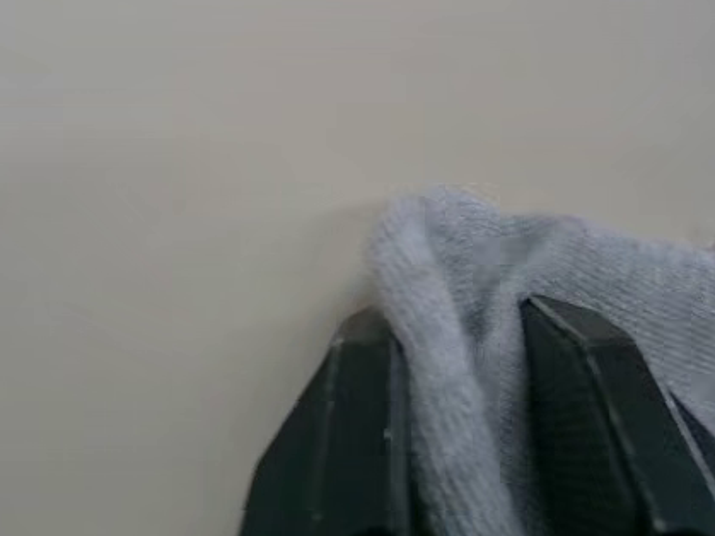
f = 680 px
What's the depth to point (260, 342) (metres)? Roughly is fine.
Roughly 0.10 metres.
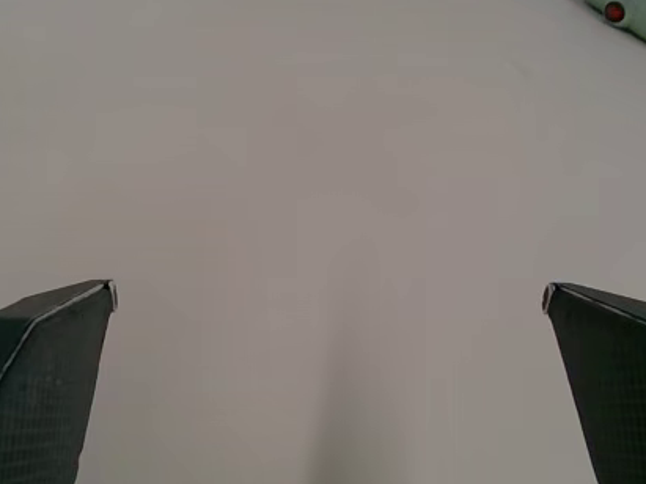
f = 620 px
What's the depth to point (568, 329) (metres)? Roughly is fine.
Roughly 0.10 metres.
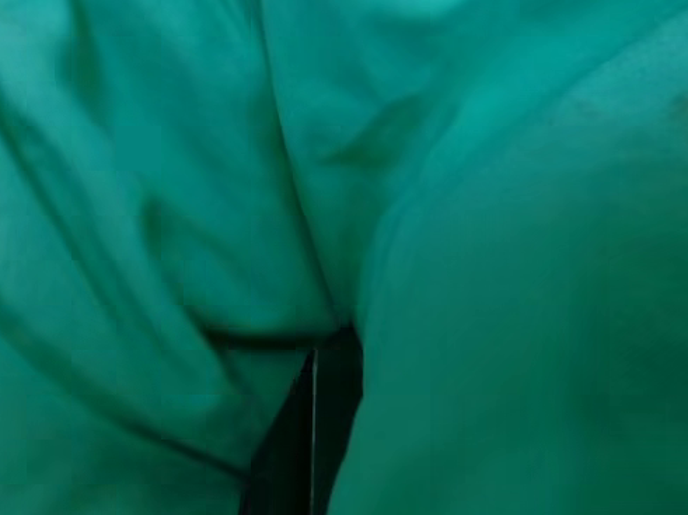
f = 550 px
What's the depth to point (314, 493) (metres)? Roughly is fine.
Roughly 0.06 metres.
